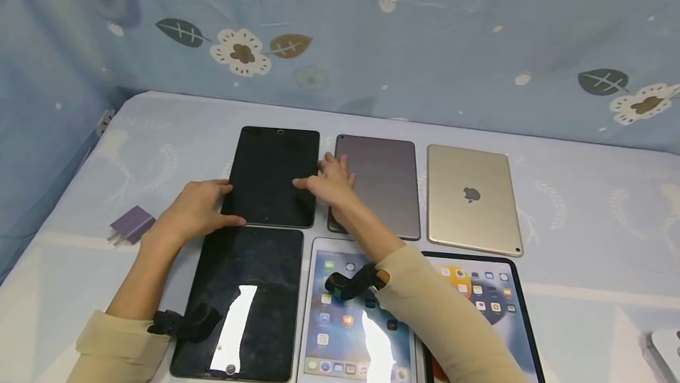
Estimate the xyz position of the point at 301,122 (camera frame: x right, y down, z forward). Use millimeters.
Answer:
(-68, -135, 599)

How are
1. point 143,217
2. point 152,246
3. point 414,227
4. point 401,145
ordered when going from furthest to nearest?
1. point 401,145
2. point 414,227
3. point 143,217
4. point 152,246

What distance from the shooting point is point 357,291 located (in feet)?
1.309

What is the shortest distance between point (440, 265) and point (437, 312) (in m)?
0.140

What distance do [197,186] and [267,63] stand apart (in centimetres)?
26.2

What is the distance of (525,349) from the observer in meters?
0.422

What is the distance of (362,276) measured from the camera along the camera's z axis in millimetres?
397

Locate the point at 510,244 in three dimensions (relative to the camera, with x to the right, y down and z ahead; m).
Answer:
(0.240, 0.083, 0.503)

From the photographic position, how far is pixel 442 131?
0.630 m

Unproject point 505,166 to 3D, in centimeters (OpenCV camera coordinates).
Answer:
(27.3, -4.5, 58.7)

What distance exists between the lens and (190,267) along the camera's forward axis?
1.394ft

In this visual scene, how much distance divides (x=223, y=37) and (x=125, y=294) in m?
0.415

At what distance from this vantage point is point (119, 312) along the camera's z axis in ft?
1.046

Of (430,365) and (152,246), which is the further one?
(430,365)

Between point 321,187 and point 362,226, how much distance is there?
0.077 meters

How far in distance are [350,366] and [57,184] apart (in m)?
0.510

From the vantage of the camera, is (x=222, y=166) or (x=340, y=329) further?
(x=222, y=166)

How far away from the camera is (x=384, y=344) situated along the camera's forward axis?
1.329ft

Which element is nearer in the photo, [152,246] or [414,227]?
[152,246]

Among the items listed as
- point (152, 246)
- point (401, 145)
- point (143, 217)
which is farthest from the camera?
point (401, 145)

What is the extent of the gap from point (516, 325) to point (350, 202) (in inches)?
10.49

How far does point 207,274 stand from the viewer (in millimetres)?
445

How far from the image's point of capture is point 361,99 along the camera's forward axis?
23.42 inches
